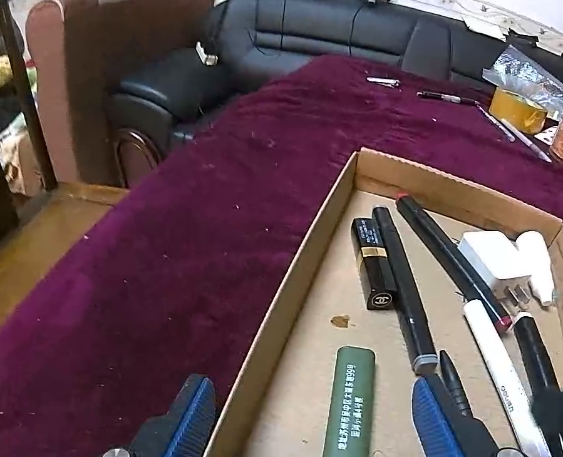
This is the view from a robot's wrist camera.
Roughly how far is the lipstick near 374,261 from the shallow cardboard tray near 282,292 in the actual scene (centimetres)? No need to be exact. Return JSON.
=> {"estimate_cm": 8}
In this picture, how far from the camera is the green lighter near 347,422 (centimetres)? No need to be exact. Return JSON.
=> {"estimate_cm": 16}
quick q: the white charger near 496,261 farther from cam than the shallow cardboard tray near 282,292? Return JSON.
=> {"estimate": true}
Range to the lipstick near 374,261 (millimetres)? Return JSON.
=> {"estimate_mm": 239}
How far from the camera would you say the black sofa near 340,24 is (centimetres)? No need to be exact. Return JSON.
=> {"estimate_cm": 139}
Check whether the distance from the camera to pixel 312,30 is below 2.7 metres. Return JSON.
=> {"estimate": true}
